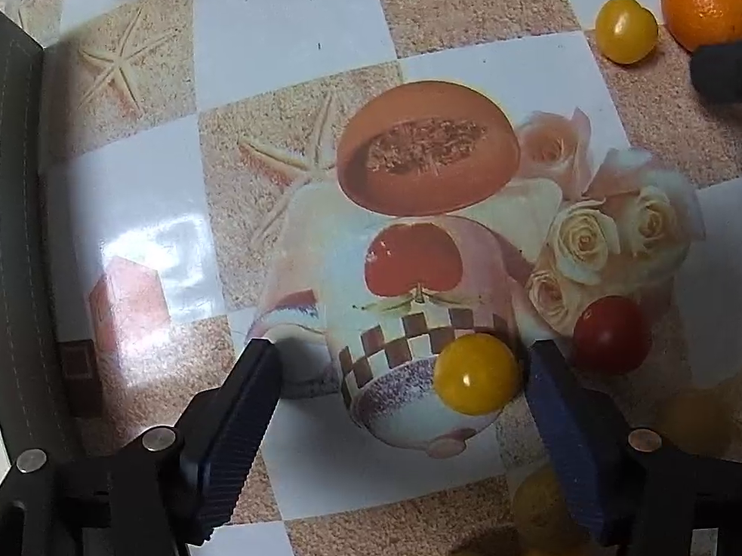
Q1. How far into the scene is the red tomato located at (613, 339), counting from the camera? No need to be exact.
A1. 11 centimetres.

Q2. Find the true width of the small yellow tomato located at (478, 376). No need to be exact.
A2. 2 centimetres.

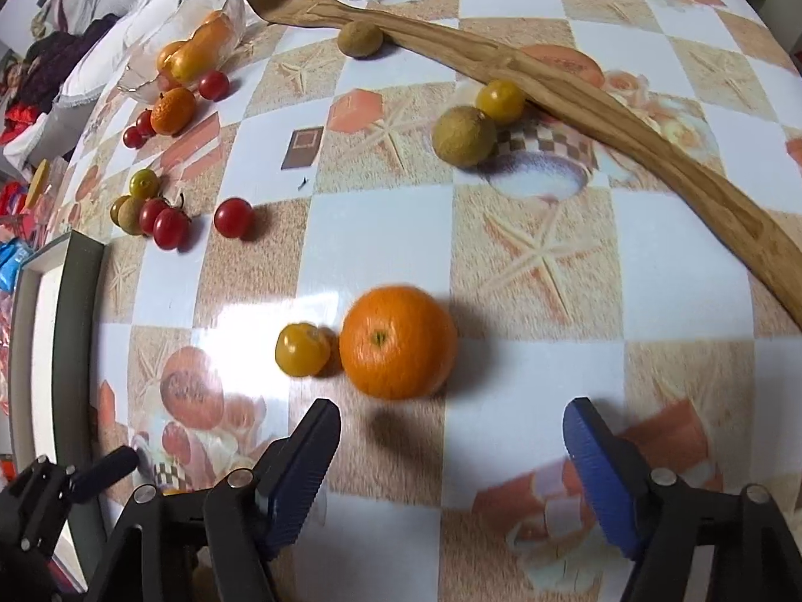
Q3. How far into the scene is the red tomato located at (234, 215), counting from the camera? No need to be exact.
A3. 14 centimetres.

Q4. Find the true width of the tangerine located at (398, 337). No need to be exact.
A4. 4 centimetres.

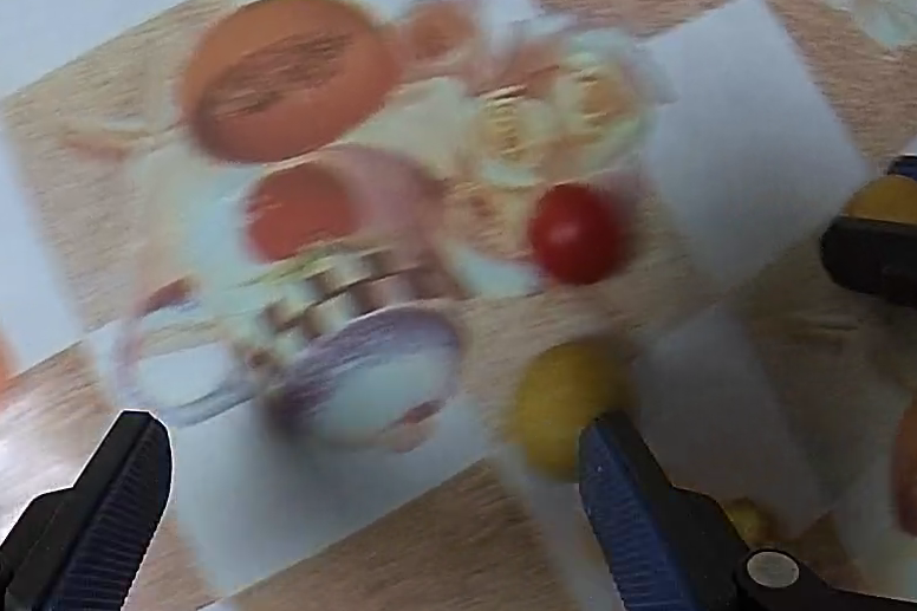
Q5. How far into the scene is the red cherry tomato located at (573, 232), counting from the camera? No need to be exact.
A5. 14 centimetres.

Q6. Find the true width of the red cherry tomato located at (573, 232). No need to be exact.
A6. 2 centimetres.

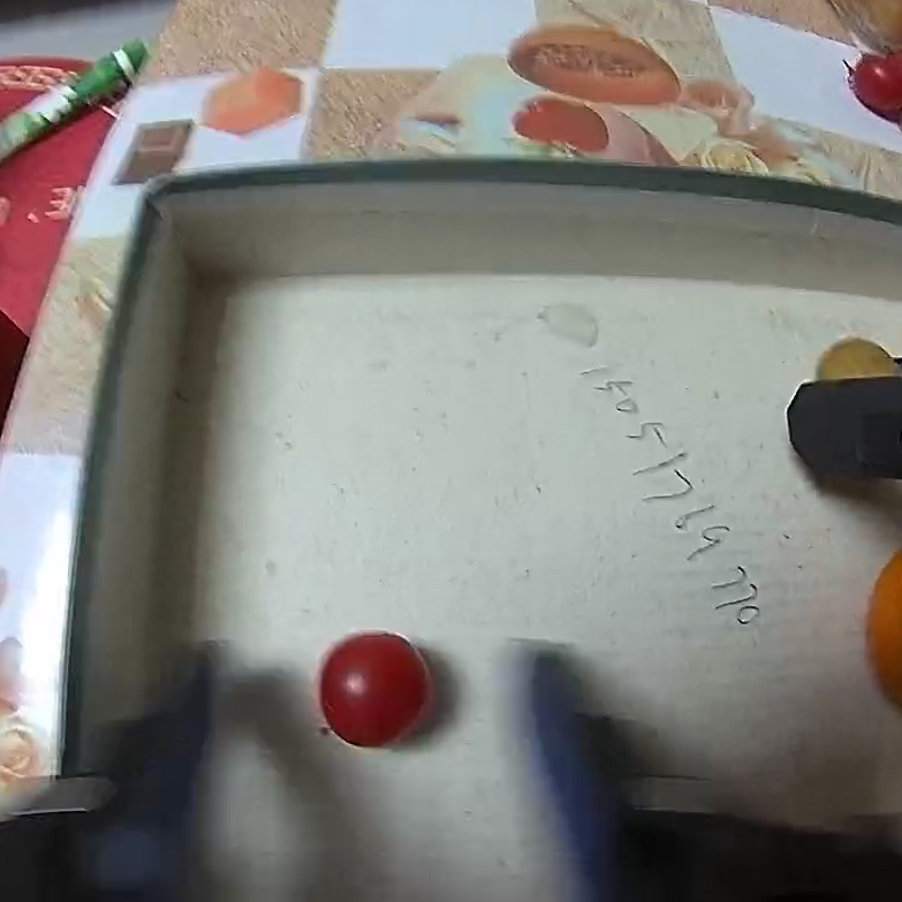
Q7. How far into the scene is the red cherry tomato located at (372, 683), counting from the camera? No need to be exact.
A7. 12 centimetres.

